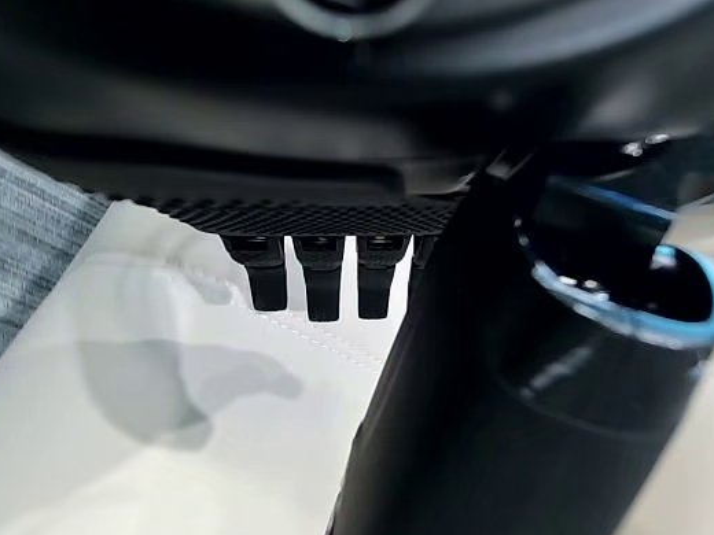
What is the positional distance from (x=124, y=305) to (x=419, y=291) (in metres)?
0.180

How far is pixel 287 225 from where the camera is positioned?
8.9 cm

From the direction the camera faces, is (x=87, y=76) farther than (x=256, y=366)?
No

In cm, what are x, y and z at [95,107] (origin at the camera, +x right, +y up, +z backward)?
(-3.2, 1.9, -5.1)

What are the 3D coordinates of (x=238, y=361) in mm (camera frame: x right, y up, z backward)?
(-63, -50, -218)

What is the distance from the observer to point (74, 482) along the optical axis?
175 millimetres

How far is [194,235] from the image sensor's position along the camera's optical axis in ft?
0.702

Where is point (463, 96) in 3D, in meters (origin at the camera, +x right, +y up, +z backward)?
(0.012, 0.020, -0.049)

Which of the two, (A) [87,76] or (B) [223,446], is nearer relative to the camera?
(A) [87,76]

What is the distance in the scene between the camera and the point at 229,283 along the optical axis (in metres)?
0.220

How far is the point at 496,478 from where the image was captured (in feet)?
0.169

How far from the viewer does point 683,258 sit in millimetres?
58

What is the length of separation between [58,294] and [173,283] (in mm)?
55

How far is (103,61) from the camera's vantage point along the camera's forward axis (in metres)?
0.047

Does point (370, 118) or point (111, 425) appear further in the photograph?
point (111, 425)

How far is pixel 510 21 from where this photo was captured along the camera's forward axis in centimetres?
4.4

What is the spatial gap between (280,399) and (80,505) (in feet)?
0.320

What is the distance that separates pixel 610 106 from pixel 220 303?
0.199 m

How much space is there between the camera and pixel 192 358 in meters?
0.206

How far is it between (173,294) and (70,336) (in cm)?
4.8

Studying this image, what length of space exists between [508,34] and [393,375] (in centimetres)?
4.8
